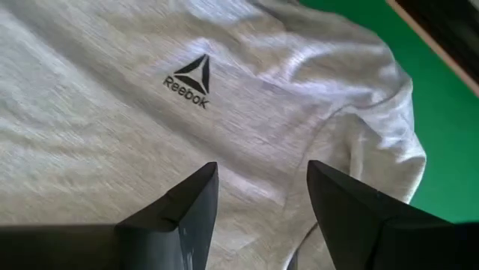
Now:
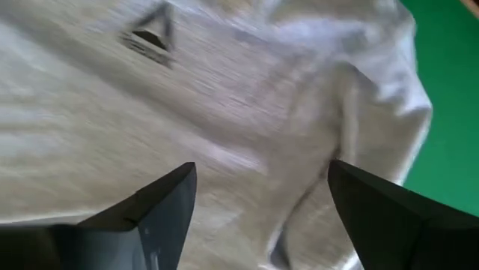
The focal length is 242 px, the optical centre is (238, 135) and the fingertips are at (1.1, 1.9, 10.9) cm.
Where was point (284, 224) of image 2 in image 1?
[297, 251]
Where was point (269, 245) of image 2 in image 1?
[283, 268]
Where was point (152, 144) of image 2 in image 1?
[184, 172]
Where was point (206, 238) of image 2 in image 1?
[226, 258]
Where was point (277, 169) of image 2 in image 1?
[292, 200]
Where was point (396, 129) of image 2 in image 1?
[395, 174]
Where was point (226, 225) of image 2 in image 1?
[244, 248]
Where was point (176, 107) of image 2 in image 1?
[207, 142]
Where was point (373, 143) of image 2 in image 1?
[376, 184]
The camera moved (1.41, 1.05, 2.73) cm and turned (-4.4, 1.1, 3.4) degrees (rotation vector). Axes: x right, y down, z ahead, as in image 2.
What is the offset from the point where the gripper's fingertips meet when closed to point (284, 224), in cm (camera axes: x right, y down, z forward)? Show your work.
Match in image 1: (297, 251)
Lens distortion: small
With the camera's turn undone = (297, 251) rotated by (4.4, -1.1, -3.4) degrees = (296, 225)
Parallax in x = 296 - 284 = 12 px
Pixels from centre = 296 - 238 = 58 px
Depth = (focal length * move right - pixels from centre * move ahead) / parallax = (242 * 1.41 - 58 * 2.73) / 12 = (341.22 - 158.34) / 12 = 182.88 / 12 = 15.2 cm
Right of the camera = (x - centre x) * depth / focal length = (284 - 238) * 15.2 / 242 = 2.9 cm
Down from the camera = (y - centre y) * depth / focal length = (224 - 135) * 15.2 / 242 = 5.6 cm
Offset = (right, down, depth) - fingertips = (2.9, 5.6, 15.2) - (1.1, 1.9, 10.9) = (1.8, 3.7, 4.3) cm
Would the fingertips close on that exact spot? no
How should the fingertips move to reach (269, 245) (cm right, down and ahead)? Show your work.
Match in image 1: (283, 268)
Lens distortion: small
With the camera's turn undone = (283, 268) rotated by (4.4, -1.1, -3.4) degrees = (284, 242)
Parallax in x = 284 - 269 = 15 px
Pixels from centre = 284 - 238 = 46 px
Depth = (focal length * move right - pixels from centre * move ahead) / parallax = (242 * 1.41 - 46 * 2.73) / 15 = (341.22 - 125.58) / 15 = 215.64 / 15 = 14.4 cm
Right of the camera = (x - centre x) * depth / focal length = (269 - 238) * 14.4 / 242 = 1.8 cm
Down from the camera = (y - centre y) * depth / focal length = (245 - 135) * 14.4 / 242 = 6.5 cm
Offset = (right, down, depth) - fingertips = (1.8, 6.5, 14.4) - (1.1, 1.9, 10.9) = (0.7, 4.6, 3.5) cm
Would the fingertips close on that exact spot? no
